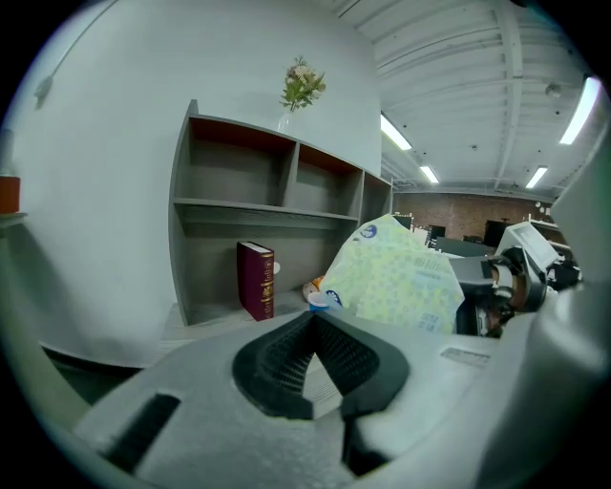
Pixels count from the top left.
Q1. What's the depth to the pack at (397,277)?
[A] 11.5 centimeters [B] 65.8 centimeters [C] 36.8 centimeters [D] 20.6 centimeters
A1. A

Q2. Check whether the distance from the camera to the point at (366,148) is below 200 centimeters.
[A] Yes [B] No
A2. A

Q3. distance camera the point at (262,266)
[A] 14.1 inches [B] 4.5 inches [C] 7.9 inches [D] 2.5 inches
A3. A

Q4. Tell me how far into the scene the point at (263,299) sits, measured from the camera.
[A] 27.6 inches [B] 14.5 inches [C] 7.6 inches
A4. B

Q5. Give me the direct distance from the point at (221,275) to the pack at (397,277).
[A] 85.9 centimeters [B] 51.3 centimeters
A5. B

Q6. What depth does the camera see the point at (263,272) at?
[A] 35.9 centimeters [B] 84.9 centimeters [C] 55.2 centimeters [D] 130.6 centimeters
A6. A

